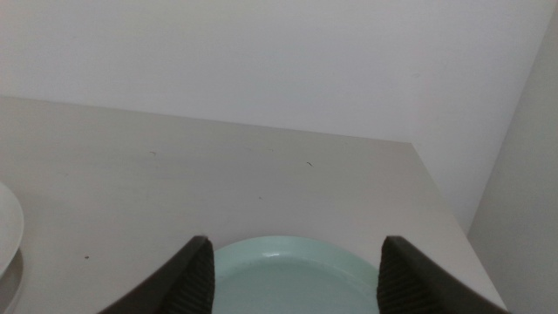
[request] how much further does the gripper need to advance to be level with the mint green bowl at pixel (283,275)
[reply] roughly 187 mm
